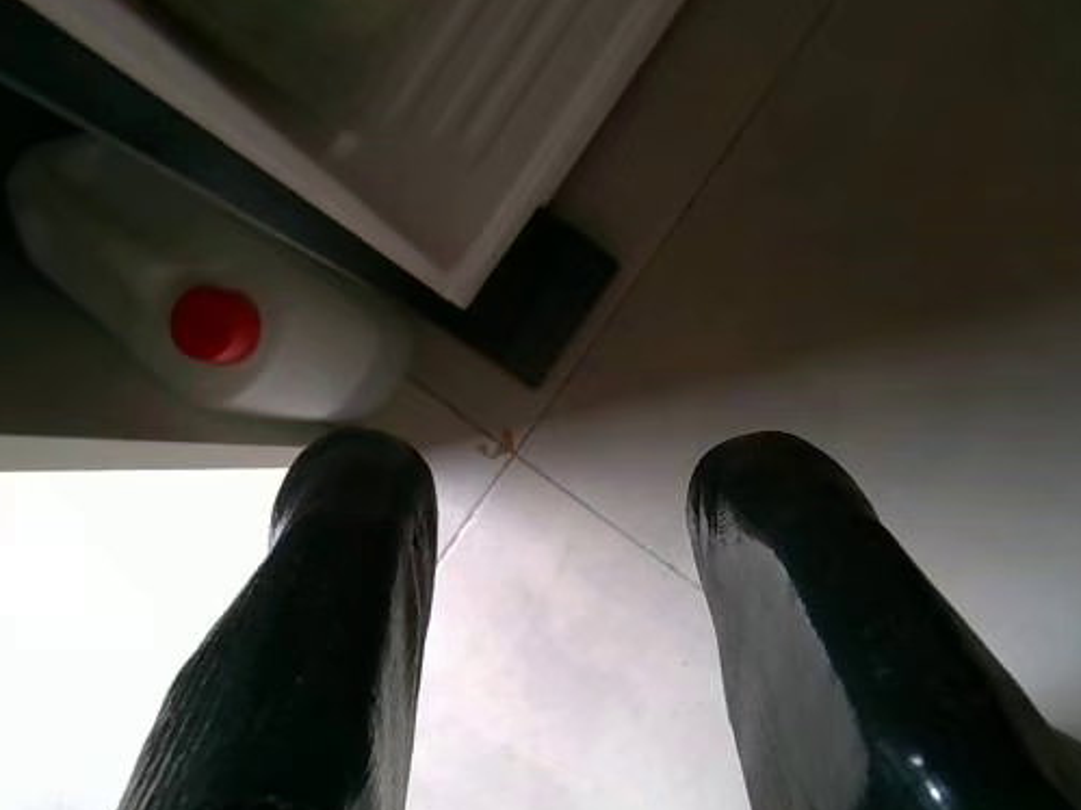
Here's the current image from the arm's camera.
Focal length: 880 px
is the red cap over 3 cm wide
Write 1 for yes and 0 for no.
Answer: 1
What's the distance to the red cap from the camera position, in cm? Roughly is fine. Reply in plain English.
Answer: The red cap sits about 45 cm away.
